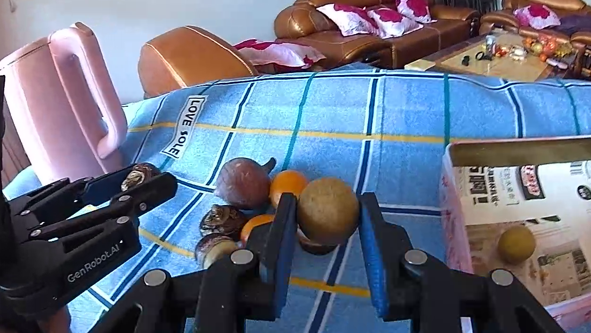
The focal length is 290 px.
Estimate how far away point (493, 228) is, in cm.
18.6
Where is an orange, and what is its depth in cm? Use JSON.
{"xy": [291, 180], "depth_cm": 23.3}
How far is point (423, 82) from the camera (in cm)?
29.8
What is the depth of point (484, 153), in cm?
21.8
